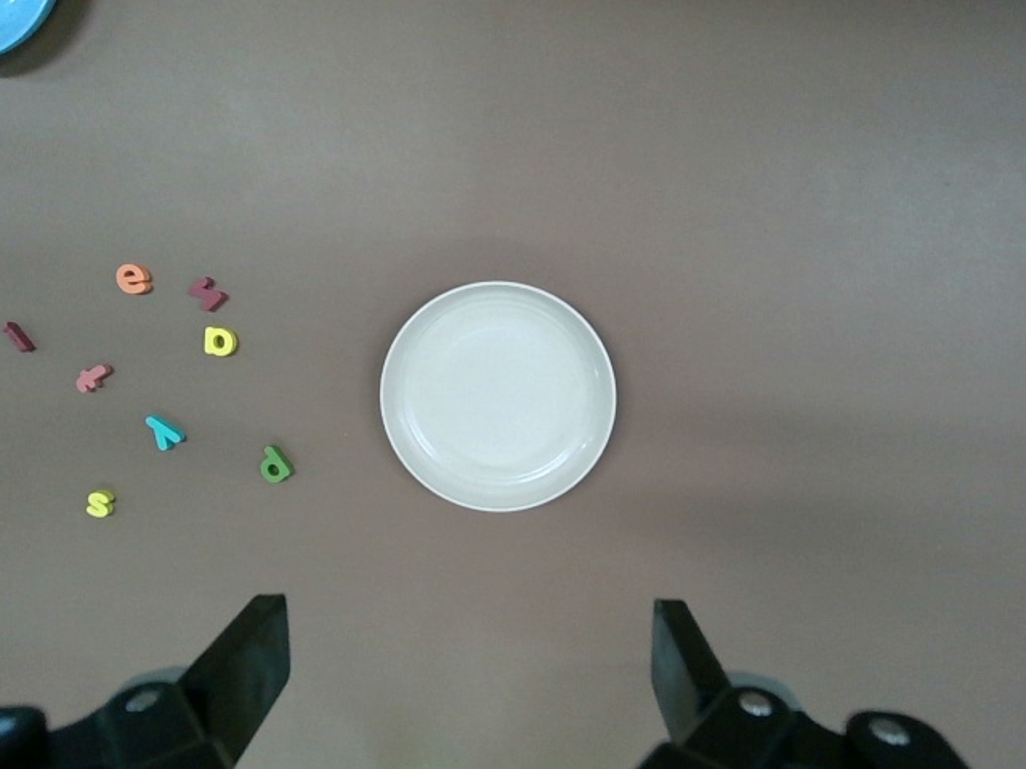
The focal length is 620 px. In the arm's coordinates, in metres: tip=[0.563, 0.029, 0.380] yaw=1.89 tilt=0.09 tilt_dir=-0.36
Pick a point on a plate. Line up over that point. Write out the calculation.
Plate: pixel (497, 375)
Going straight down, the gripper lands at: (524, 375)
Gap right in the picture ~ -0.023 m
Gap up in the picture ~ 0.000 m
Picture right, in the arm's axes = (cos(yaw), sin(yaw)) = (cos(1.89), sin(1.89)) = (-0.314, 0.949)
Picture up, in the arm's axes = (-sin(yaw), cos(yaw)) = (-0.949, -0.314)
Move = gap right * picture right + gap up * picture up = -0.023 * (-0.314, 0.949) + 0.000 * (-0.949, -0.314) = (0.007, -0.022) m
New position = tip + move = (0.563, 0.029) + (0.007, -0.022) = (0.570, 0.007) m
Length of the move = sqrt(0.007**2 + (-0.022)**2) = 0.023 m
Lined up before moving (within 0.02 m)? 0.023 >= 0.02, so no
